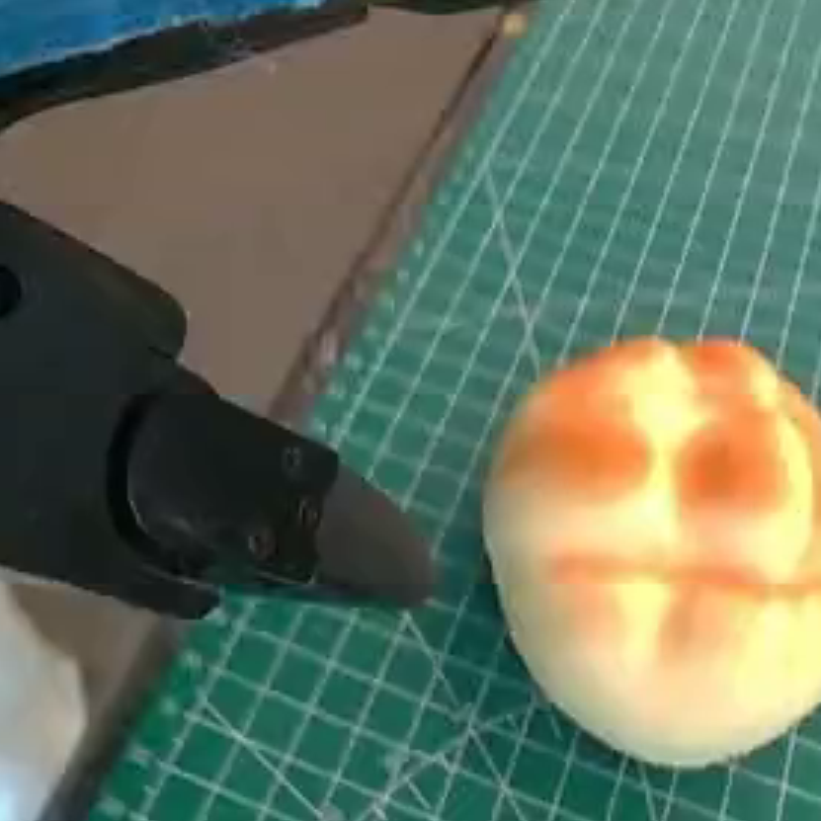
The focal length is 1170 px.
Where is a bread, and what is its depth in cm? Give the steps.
Pixel: (686, 529)
Opposite edges: (545, 378), (806, 713)
Size in pixels = sqrt((806 - 545)^2 + (713 - 378)^2) = 425 px
Actual size: about 6.7 cm
Depth = focal length * actual size / size in pixels = 1170 * 6.7 / 425 = 18.4 cm
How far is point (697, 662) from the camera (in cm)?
17.2
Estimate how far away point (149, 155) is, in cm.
31.5
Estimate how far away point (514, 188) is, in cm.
31.0
